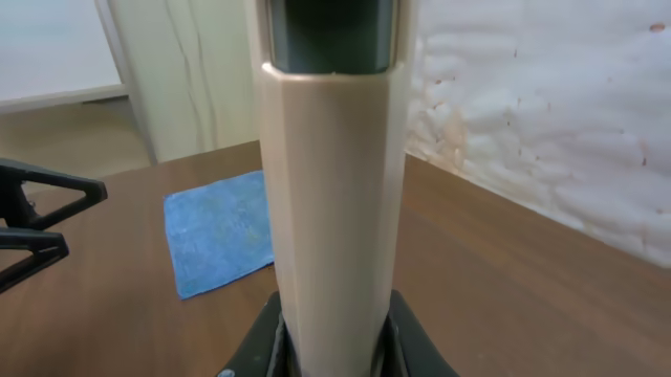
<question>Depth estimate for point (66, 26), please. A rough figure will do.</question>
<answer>about 1.09 metres</answer>
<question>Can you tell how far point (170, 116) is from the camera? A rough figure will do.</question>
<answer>about 1.48 metres</answer>
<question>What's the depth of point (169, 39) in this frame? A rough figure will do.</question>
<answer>about 1.37 metres</answer>
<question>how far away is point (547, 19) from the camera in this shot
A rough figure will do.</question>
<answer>about 0.43 metres</answer>
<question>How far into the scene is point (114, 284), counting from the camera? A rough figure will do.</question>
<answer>about 0.44 metres</answer>
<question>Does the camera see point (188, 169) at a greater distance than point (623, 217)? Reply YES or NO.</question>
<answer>YES</answer>
